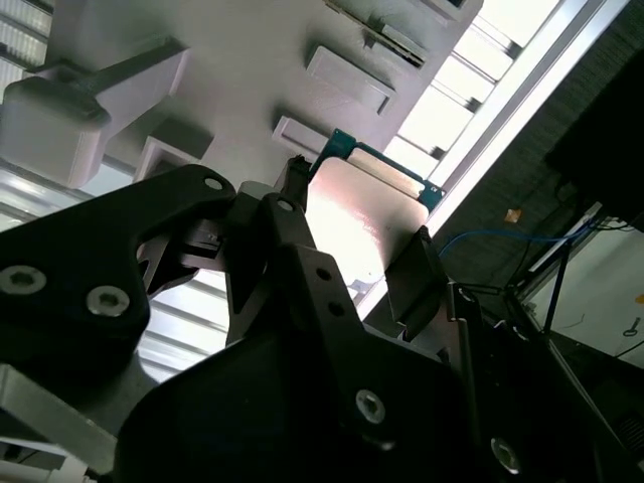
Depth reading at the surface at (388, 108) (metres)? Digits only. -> 0.257
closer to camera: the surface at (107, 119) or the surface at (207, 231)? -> surface at (207, 231)
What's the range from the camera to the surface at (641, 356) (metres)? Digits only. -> 1.438
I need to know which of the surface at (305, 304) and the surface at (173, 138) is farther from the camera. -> surface at (173, 138)
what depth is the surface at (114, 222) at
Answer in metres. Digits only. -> 0.082
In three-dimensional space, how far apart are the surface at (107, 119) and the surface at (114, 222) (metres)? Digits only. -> 0.074
